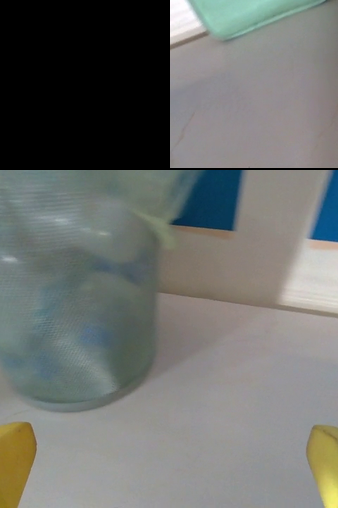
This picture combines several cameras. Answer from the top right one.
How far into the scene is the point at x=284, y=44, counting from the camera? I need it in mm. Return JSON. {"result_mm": 416}
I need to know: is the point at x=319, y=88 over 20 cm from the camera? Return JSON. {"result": true}
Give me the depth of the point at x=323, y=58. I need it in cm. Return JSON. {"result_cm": 35.3}
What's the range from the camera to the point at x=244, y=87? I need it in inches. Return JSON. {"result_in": 14.7}
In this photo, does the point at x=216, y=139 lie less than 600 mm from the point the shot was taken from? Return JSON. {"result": true}
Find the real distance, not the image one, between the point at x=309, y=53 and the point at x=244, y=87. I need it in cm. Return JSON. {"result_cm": 10.9}
